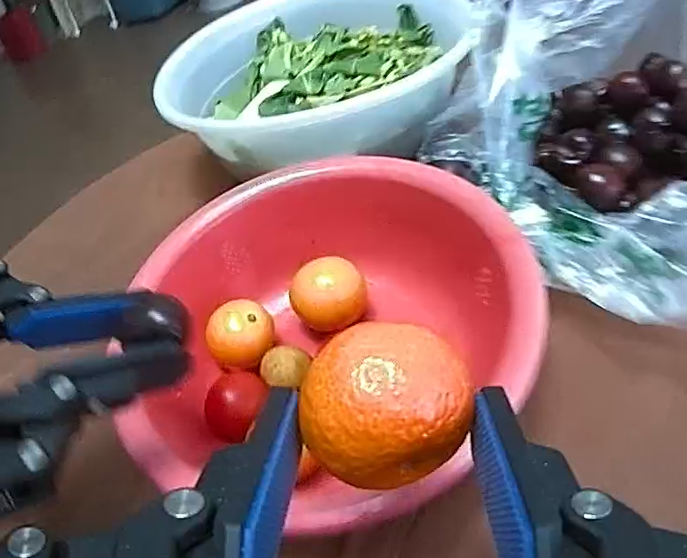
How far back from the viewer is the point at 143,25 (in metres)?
2.25

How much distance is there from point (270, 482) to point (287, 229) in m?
0.22

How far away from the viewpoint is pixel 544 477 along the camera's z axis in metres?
0.08

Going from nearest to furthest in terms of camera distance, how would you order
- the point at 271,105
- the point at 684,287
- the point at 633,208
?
the point at 684,287
the point at 633,208
the point at 271,105

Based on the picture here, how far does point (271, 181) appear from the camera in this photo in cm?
29.2

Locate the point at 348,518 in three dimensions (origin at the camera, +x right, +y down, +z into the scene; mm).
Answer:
(1, 78, 167)

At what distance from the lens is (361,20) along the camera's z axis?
0.43 m

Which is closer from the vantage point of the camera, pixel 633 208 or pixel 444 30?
pixel 633 208

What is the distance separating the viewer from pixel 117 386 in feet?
0.53

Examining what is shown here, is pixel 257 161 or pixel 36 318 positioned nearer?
pixel 36 318

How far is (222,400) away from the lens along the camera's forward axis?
241 mm

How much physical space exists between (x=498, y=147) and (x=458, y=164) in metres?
0.04

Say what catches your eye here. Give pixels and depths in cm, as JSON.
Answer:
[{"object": "big orange", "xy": [388, 403], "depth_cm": 11.3}]

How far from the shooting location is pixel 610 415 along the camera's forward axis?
0.22 meters

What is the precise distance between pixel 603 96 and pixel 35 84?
259.4 centimetres

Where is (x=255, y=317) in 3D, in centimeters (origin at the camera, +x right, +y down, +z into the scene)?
(-4.3, 1.9, 26.5)

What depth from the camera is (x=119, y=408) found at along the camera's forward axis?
0.16 metres

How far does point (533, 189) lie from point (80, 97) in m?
2.08
